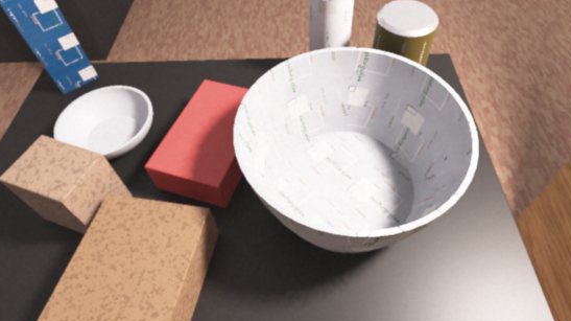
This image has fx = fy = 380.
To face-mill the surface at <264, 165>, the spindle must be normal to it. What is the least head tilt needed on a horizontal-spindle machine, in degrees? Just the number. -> 18
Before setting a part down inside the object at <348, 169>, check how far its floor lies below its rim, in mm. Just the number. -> 102
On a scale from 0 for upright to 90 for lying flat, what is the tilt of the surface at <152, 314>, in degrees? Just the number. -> 90
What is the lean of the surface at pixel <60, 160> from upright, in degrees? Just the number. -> 90
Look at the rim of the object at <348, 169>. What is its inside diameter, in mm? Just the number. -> 205
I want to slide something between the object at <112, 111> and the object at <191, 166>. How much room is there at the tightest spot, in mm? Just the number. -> 32
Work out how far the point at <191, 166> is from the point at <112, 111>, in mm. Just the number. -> 170
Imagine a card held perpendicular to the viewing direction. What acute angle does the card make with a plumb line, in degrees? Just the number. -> 55
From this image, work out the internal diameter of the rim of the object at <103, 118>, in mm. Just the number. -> 103
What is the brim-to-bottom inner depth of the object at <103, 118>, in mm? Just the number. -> 30
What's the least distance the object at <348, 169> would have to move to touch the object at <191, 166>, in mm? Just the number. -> 23
